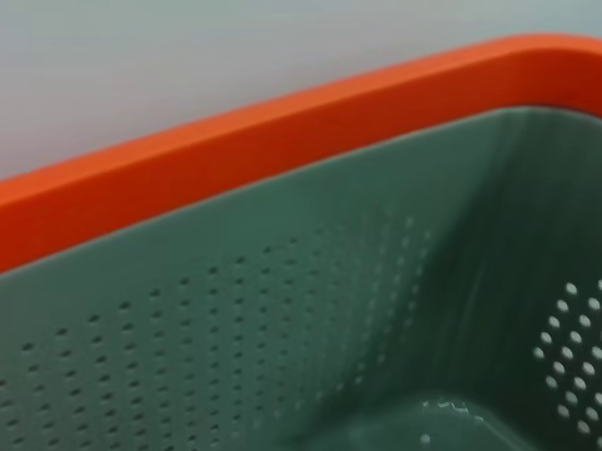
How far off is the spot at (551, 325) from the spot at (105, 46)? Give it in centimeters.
21.9 centimeters
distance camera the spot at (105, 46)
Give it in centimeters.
20.9 centimeters
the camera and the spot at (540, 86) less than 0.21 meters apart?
no
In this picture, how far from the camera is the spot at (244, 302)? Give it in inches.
10.5 inches
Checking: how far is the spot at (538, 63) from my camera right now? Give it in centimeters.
26.8 centimeters
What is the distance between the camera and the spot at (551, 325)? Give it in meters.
0.328 meters
